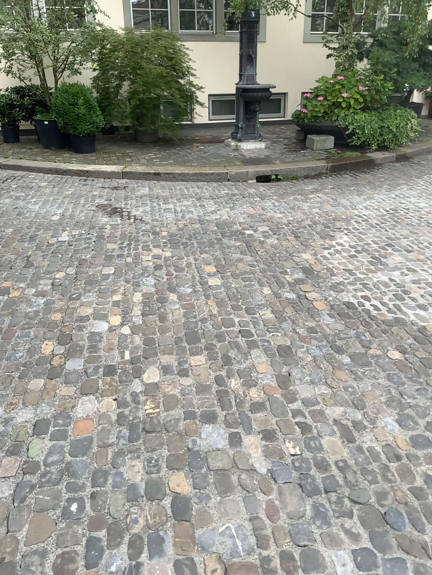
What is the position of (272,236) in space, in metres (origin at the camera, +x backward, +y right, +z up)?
(-4.63, 0.55, 0.44)

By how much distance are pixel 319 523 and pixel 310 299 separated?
6.04 feet

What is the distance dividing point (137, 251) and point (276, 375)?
6.65 ft

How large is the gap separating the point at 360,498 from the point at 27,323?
2.16 metres

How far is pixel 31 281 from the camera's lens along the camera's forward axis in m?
3.58

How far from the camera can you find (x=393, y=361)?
2678 millimetres

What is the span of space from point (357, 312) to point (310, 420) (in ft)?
3.84

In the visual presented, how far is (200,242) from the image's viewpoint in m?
4.43

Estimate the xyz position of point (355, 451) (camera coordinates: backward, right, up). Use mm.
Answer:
(-2074, 608, -739)

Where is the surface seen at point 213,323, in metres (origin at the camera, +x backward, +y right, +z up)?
(-3.09, -0.01, -0.27)

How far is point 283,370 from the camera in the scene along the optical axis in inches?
103

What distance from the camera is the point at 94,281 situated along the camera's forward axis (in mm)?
3598

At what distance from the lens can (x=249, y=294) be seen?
347 cm

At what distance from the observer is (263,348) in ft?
9.30

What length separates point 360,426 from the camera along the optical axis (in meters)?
2.21

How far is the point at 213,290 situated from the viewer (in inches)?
139
